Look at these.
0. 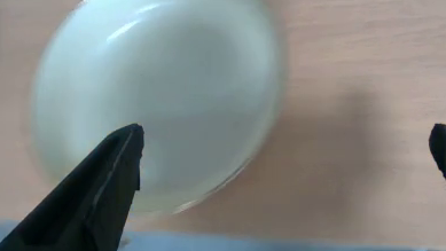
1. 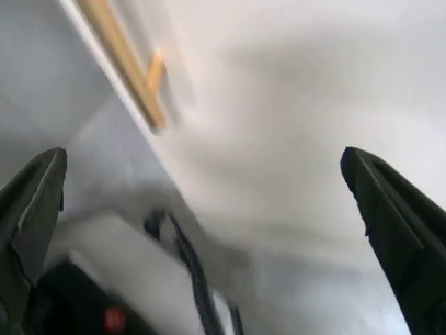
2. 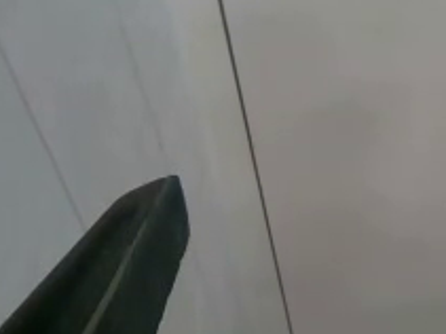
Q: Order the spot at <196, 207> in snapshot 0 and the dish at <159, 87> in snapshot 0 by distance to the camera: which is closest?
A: the spot at <196, 207> in snapshot 0
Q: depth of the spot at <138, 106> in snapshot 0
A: approximately 25.2 centimetres
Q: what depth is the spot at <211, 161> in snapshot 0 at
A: approximately 22.3 centimetres
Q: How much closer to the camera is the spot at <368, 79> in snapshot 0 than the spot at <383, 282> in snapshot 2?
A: 38.6 centimetres
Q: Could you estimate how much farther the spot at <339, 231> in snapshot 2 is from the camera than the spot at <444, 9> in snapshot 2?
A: approximately 13.1 centimetres
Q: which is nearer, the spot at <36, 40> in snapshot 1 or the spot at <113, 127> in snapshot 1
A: the spot at <36, 40> in snapshot 1
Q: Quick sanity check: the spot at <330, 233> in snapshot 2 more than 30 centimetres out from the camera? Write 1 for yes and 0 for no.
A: 1
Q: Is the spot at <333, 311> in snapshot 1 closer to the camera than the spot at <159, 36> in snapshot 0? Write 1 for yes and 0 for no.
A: 0
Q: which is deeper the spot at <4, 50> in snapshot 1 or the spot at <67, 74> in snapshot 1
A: the spot at <67, 74> in snapshot 1
